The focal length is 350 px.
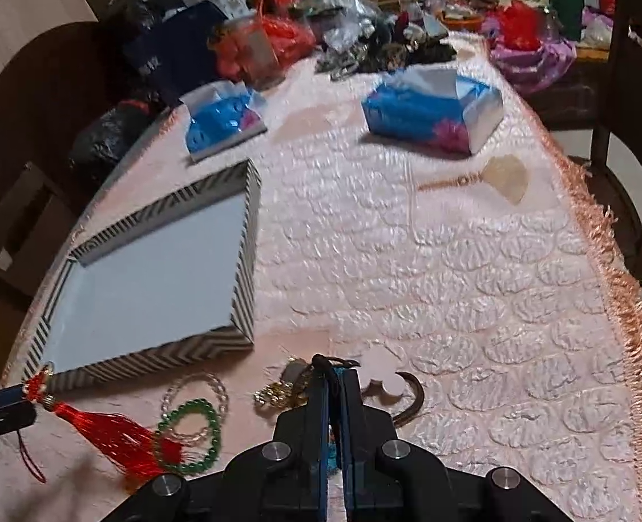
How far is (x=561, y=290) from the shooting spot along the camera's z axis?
20.4cm

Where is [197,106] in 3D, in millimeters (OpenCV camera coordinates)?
(-201, -256, 512)

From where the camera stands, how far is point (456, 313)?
224mm

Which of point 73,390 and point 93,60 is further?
point 93,60

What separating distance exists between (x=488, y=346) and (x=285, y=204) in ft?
0.820

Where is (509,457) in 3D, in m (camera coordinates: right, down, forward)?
(0.106, 0.107, 0.153)

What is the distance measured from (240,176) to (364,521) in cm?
38.9

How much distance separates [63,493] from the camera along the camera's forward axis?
22.0 cm

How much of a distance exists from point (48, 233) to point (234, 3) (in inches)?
35.11

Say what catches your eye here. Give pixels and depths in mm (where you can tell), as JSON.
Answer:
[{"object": "green bead bracelet", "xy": [190, 437]}, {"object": "small fan", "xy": [499, 177], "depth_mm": 289}, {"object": "clear bead bracelet", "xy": [196, 391]}]

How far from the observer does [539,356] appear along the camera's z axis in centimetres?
18.3

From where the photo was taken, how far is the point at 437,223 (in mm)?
282

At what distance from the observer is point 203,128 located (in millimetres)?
516

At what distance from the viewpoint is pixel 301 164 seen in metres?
0.413

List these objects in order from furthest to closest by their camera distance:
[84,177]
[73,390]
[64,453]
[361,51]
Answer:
[84,177] > [361,51] > [73,390] > [64,453]

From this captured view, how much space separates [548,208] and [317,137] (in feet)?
0.976

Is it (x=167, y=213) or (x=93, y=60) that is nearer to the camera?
(x=167, y=213)

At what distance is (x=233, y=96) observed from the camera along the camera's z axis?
504 mm
